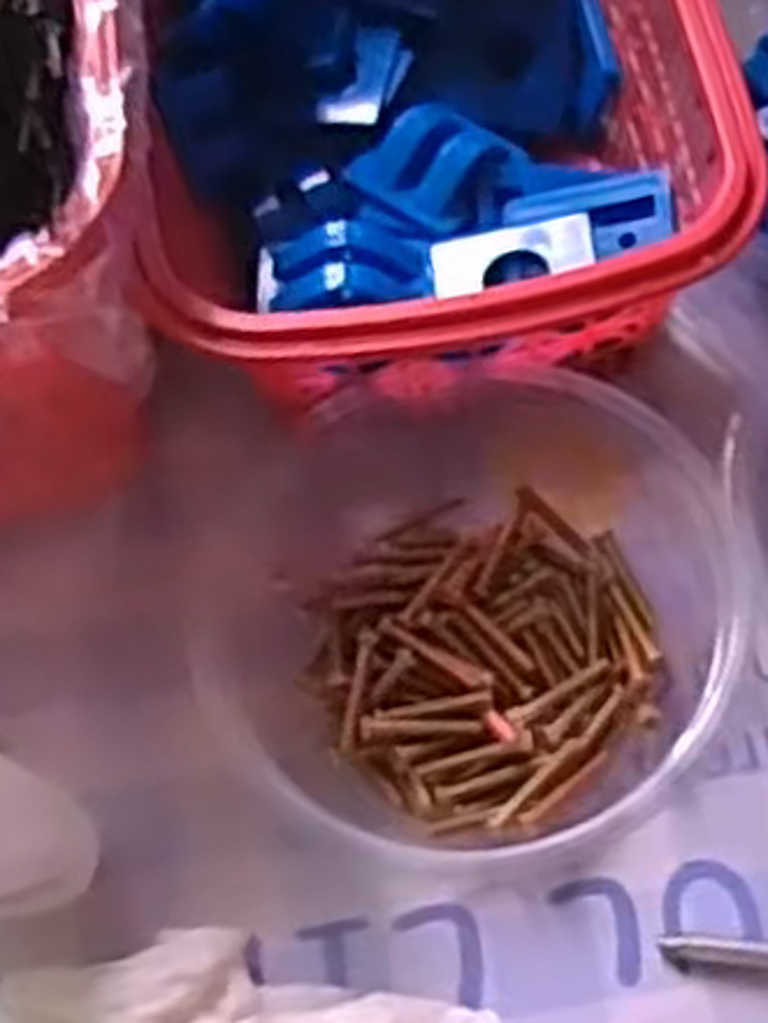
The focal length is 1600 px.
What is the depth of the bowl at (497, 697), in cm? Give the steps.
Opposite edges: (198, 616), (753, 616)
Physical size ≈ 12.4 cm
Size in the image = 753 - 198 = 555 px
Depth = focal length · physical size / size in the image = 1600 · 12.4 / 555 = 35.7 cm
